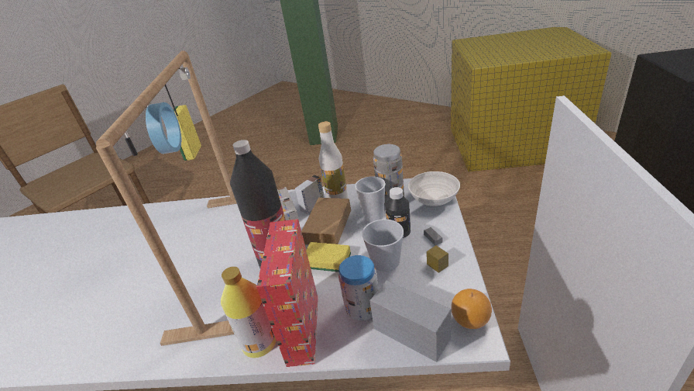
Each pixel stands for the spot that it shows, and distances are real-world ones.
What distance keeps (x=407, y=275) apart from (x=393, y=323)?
170 mm

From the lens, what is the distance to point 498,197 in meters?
2.235

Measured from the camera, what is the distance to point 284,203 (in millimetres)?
1086

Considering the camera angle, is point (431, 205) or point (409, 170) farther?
point (409, 170)

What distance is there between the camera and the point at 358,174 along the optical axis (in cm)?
261.6

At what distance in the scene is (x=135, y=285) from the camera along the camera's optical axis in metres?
0.956

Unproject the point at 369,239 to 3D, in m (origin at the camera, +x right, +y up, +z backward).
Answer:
(0.051, -0.097, -0.902)

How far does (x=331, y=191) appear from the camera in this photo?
3.542 feet

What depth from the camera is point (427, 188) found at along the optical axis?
1107mm

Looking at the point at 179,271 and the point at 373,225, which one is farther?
the point at 179,271

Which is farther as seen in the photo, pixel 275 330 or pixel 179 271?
pixel 179 271

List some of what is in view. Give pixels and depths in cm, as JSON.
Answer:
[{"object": "block", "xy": [411, 320], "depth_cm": 67.7}, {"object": "bottle", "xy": [255, 196], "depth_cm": 80.6}, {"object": "jar", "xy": [358, 285], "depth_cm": 73.4}]

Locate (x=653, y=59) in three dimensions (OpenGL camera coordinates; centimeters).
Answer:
(103.5, 45.9, -137.8)

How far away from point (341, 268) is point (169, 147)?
38.2cm

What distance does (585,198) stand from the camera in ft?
3.063

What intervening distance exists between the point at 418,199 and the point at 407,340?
1.317 ft

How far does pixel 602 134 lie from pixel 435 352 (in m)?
0.578

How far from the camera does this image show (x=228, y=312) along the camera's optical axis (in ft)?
2.250
